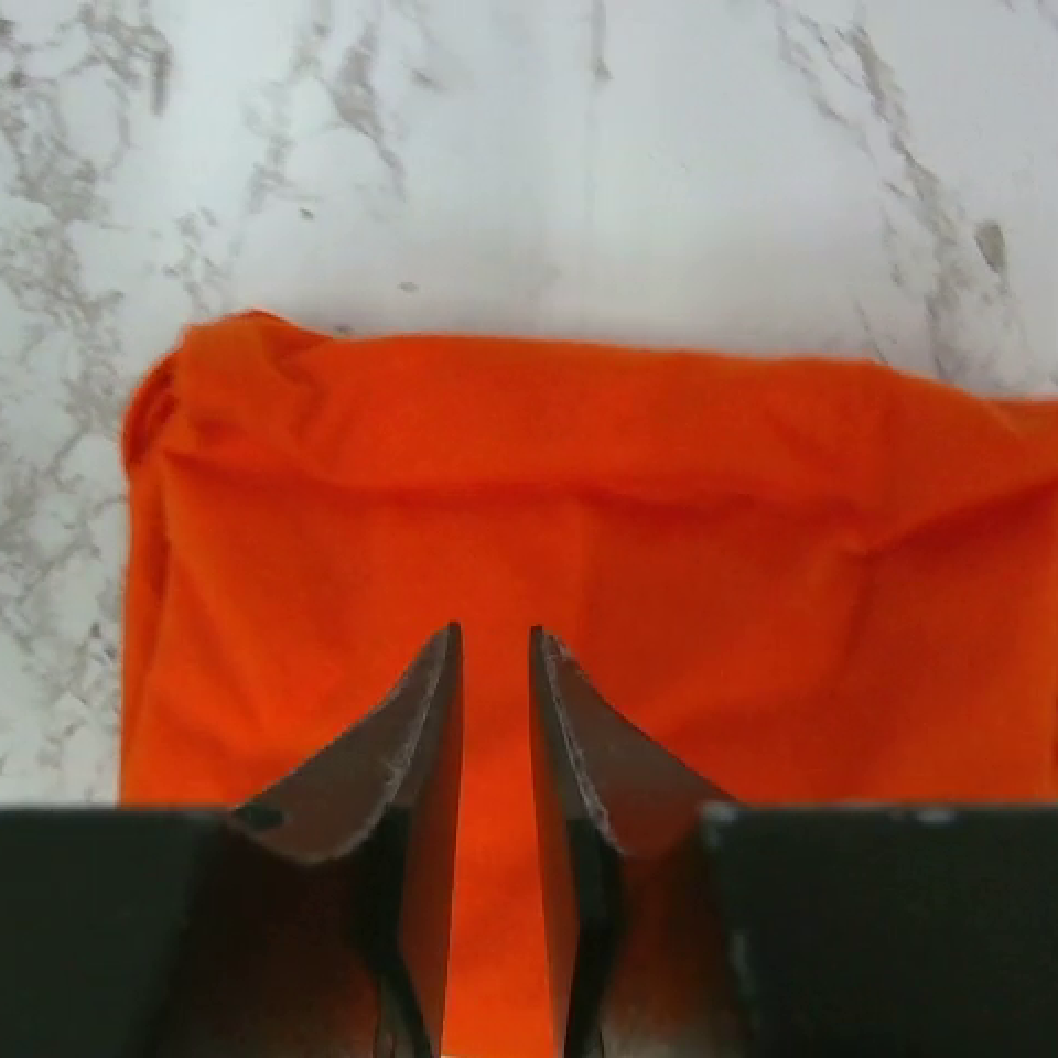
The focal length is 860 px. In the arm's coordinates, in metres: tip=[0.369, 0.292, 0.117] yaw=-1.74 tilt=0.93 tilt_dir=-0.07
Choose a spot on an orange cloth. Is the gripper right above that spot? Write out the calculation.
Orange cloth: pixel (825, 571)
Going straight down, the gripper lands at: (533, 627)
Error right in the image ≈ 0.073 m
Error up in the image ≈ 0.014 m
Image right, in the arm's axes = (cos(yaw), sin(yaw)) = (cos(-1.74), sin(-1.74)) = (-0.168, -0.986)
Image up, in the arm's axes = (-sin(yaw), cos(yaw)) = (0.986, -0.168)
Move = error right × image right + error up × image up = 0.073 × (-0.168, -0.986) + 0.014 × (0.986, -0.168) = (0.002, -0.074) m
Goal = tip + move = (0.369, 0.292) + (0.002, -0.074) = (0.371, 0.218) m
Distance to move = √(0.002² + (-0.074)²) = 0.074 m
Lined up (within 0.02 m)? 0.074 ≥ 0.02, so no
